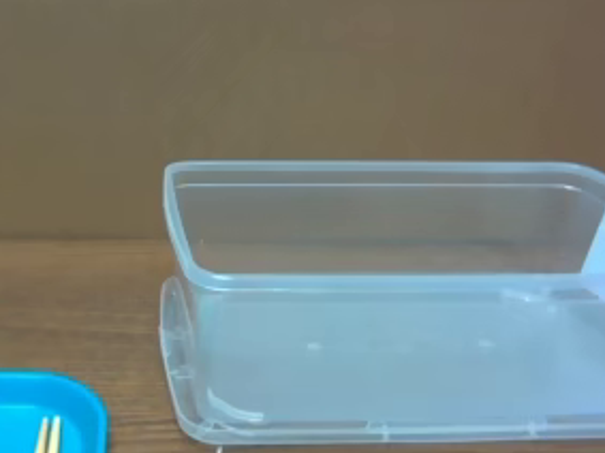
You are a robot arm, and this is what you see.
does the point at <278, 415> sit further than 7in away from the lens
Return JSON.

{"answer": true}

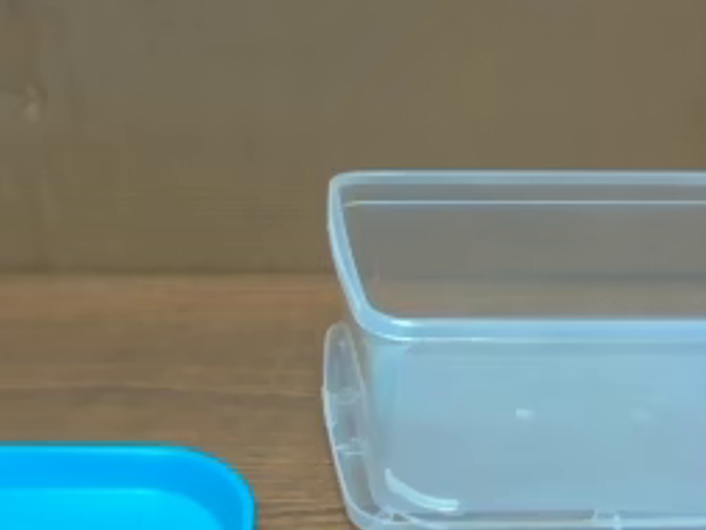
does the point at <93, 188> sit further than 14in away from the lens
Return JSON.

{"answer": true}

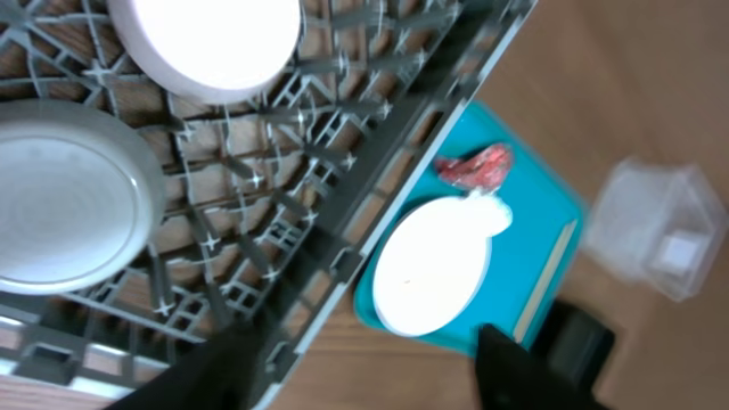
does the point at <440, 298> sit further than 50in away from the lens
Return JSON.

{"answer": false}

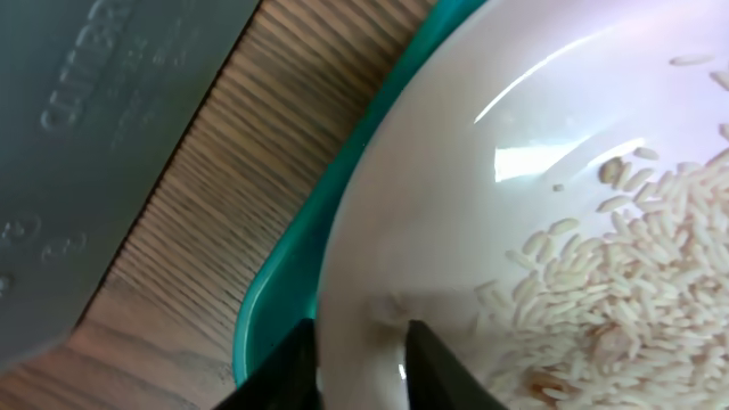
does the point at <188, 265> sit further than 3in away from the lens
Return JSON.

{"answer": true}

